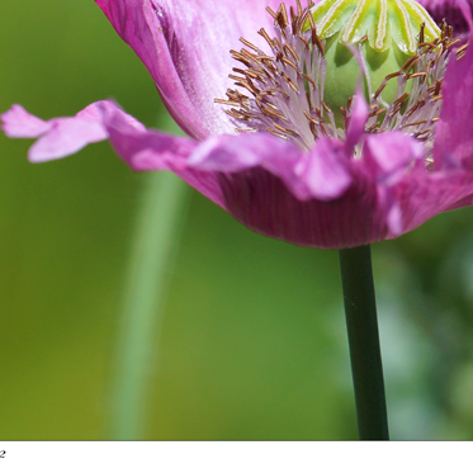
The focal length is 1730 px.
point (244, 32) camera range (m): 0.26
the ruffled pink petal at (278, 176) camera distance (m): 0.21
the ring of stamens z-depth (m): 0.25
